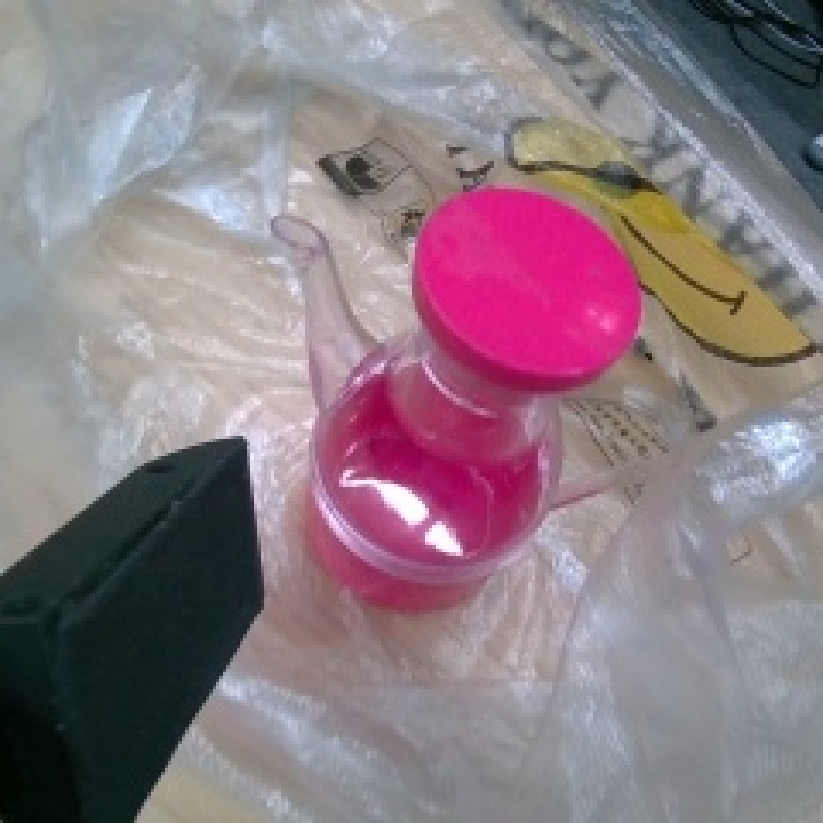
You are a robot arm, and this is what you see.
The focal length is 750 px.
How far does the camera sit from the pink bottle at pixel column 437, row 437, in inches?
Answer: 6 inches.
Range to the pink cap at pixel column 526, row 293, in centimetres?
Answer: 13 centimetres.
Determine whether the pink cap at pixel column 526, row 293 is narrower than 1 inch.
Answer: No.
